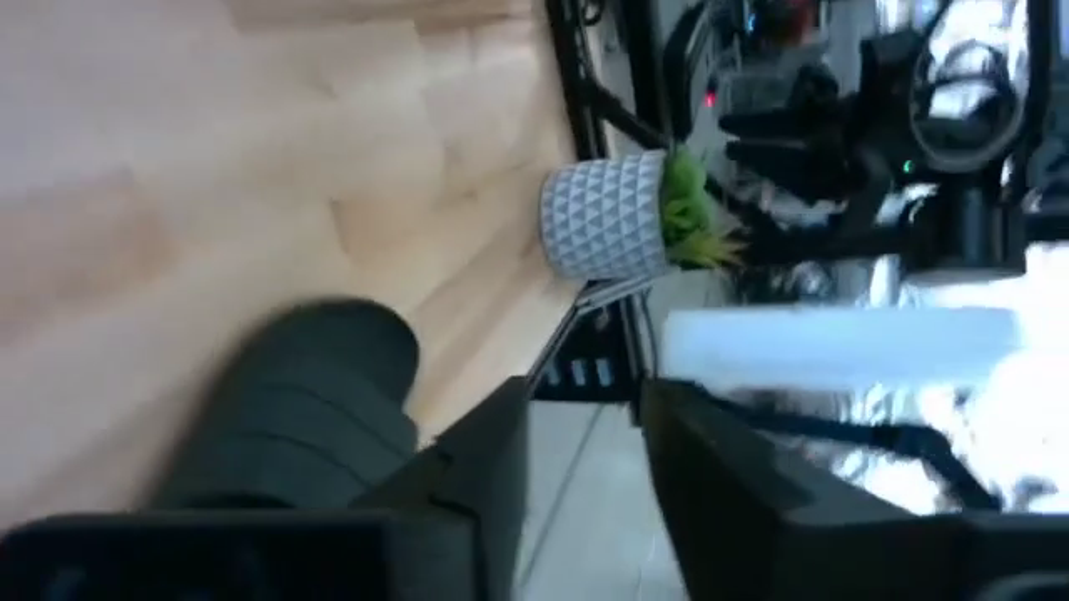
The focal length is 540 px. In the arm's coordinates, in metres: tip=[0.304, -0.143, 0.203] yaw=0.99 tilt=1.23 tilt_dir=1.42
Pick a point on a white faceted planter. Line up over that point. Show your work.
White faceted planter: pixel (603, 241)
Going straight down, the gripper lands at: (50, 376)
Error right in the image ≈ 0.392 m
Error up in the image ≈ 0.104 m
Image right, in the arm's axes = (cos(yaw), sin(yaw)) = (cos(0.99), sin(0.99)) = (0.549, 0.836)
Image up, in the arm's axes = (-sin(yaw), cos(yaw)) = (-0.836, 0.549)
Move = error right × image right + error up × image up = 0.392 × (0.549, 0.836) + 0.104 × (-0.836, 0.549) = (0.128, 0.385) m
Goal = tip + move = (0.304, -0.143) + (0.128, 0.385) = (0.432, 0.242) m
Length of the move = √(0.128² + 0.385²) = 0.406 m
Already lined up (within 0.02 m)? 0.406 ≥ 0.02, so no
